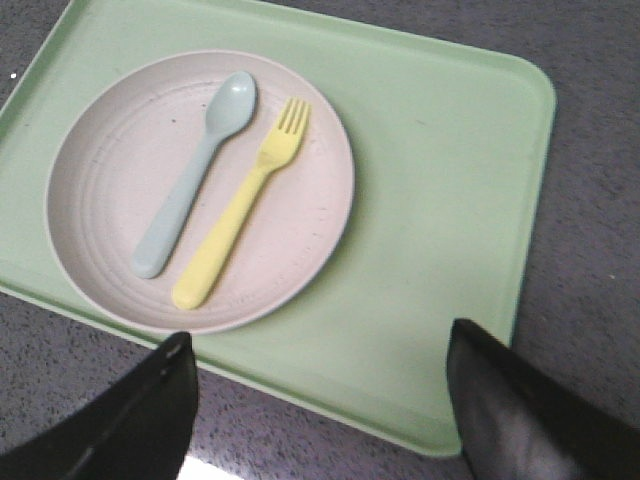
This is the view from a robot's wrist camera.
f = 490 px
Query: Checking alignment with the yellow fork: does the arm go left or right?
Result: Left
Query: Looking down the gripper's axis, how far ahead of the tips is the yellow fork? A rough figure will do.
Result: Approximately 8 inches
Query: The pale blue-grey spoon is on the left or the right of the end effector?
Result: Left
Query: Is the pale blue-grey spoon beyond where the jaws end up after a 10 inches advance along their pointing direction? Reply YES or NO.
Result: NO
